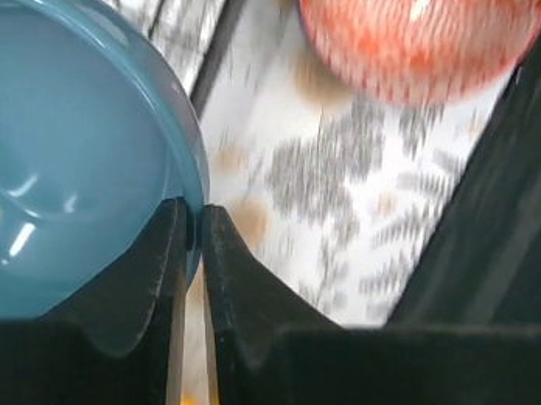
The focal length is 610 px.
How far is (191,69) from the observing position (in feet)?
1.14

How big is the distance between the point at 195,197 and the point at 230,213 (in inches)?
9.36

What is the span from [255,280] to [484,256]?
35.6 cm

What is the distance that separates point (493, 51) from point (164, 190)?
0.22m

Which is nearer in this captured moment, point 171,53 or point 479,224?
point 171,53

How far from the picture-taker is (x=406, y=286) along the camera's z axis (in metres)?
0.42

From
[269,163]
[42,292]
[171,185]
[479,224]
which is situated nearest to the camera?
[171,185]

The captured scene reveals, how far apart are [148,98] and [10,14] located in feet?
0.15

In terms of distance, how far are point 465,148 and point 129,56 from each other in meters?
0.32

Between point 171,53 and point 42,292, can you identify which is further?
point 171,53

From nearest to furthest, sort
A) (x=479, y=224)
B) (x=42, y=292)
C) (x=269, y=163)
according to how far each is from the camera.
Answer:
(x=42, y=292)
(x=269, y=163)
(x=479, y=224)

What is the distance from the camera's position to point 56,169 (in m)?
0.17

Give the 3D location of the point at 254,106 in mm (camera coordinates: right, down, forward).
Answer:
(-10, -58, 362)

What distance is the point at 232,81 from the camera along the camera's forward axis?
35.5 cm

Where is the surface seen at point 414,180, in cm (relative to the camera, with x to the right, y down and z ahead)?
(8.9, -1.4, 39.6)

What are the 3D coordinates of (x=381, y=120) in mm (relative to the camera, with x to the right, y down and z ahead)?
(67, -51, 382)

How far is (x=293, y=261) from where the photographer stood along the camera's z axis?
1.289ft

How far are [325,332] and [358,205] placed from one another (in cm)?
35.7

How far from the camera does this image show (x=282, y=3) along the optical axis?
1.146 ft

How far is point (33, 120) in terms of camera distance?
157 millimetres

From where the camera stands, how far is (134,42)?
129 mm

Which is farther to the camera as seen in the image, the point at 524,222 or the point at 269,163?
the point at 524,222

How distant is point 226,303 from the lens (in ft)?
0.29
